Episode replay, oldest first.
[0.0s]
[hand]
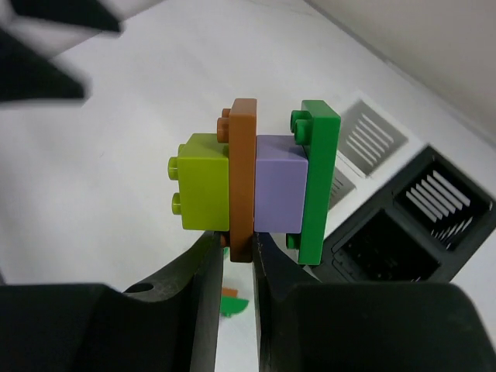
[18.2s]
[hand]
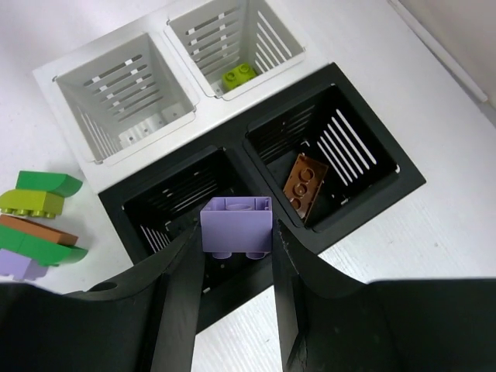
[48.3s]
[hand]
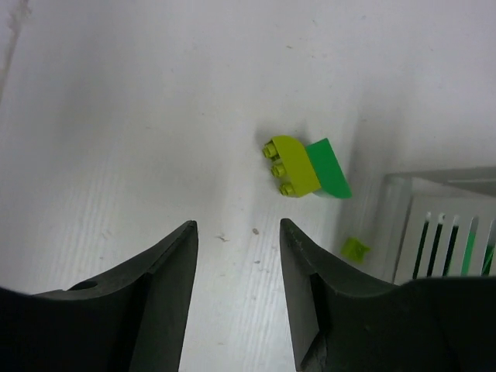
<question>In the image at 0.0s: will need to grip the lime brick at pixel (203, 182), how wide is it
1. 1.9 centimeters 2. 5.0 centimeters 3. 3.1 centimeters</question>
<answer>1</answer>
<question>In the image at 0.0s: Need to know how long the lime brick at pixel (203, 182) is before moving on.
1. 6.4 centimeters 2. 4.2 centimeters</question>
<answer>2</answer>
